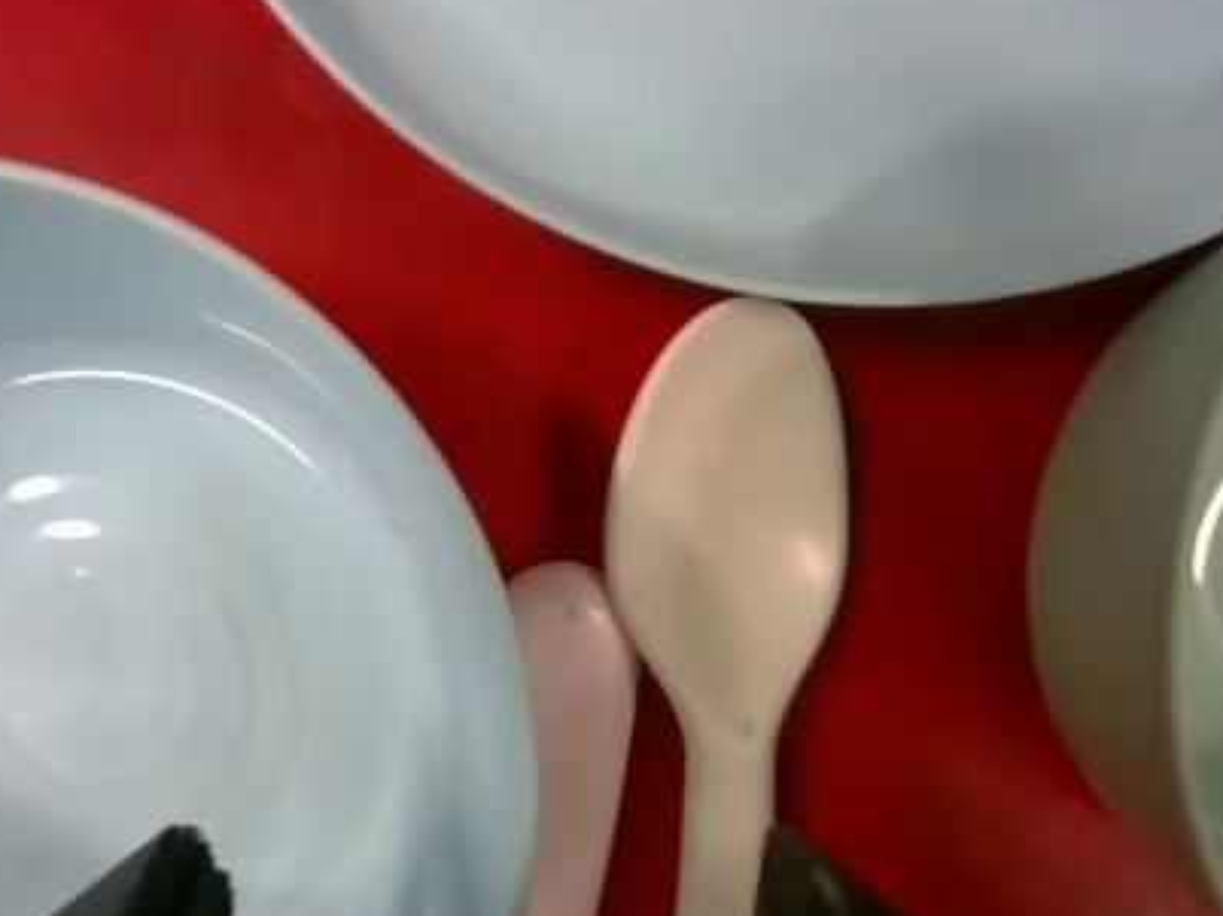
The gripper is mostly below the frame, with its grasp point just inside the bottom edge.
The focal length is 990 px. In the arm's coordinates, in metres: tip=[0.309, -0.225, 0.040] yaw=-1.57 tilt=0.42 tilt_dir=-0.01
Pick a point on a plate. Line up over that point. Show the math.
Plate: at (859, 144)
Going straight down, the gripper lands at: (481, 878)
Gap right in the image ≈ 0.051 m
Gap up in the image ≈ 0.087 m
Image right, in the arm's axes = (cos(yaw), sin(yaw)) = (cos(-1.57), sin(-1.57)) = (0.001, -1.000)
Image up, in the arm's axes = (-sin(yaw), cos(yaw)) = (1.000, 0.001)
Move = gap right · image right + gap up · image up = 0.051 · (0.001, -1.000) + 0.087 · (1.000, 0.001) = (0.087, -0.051) m
Goal = tip + move = (0.309, -0.225) + (0.087, -0.051) = (0.396, -0.276) m
Distance to move = √(0.087² + (-0.051)²) = 0.101 m
Lined up already (within 0.02 m)? 0.101 ≥ 0.02, so no
